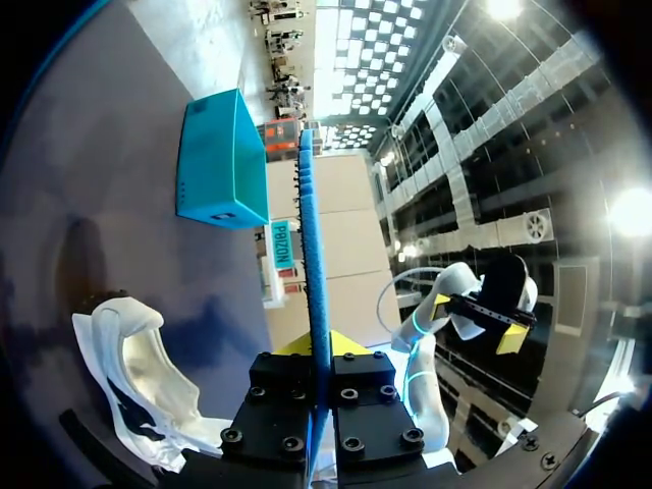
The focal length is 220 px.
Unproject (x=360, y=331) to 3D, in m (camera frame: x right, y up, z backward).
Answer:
(0.390, -0.890, -2.205)

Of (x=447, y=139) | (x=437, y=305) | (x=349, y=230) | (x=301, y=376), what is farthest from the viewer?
(x=447, y=139)

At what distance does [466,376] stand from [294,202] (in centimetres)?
651.3

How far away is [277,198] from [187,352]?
2.450 meters

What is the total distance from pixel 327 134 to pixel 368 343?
7.663m

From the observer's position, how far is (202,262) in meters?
0.470

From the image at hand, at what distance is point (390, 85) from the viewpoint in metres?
5.665

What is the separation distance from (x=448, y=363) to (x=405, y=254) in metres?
4.243

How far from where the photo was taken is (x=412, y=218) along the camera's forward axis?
288.15 inches

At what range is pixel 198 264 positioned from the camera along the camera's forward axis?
1.476ft

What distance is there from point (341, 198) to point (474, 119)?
176.07 inches

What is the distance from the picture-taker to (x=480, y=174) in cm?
415.9

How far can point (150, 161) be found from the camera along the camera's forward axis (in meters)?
0.269

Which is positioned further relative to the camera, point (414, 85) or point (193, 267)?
point (414, 85)

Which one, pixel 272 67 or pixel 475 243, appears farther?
pixel 272 67

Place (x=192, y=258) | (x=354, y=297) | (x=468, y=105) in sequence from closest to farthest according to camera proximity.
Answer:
(x=192, y=258) < (x=354, y=297) < (x=468, y=105)

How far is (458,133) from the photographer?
4255 millimetres

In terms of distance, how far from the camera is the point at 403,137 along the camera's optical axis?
6.715 metres

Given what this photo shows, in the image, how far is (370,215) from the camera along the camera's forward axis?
2.586 metres

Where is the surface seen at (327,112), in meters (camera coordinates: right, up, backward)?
(0.126, 5.199, -6.984)

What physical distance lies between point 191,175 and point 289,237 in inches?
57.56

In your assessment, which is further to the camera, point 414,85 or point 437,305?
point 414,85

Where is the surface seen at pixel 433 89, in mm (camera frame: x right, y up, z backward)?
(3308, 4865, -4534)
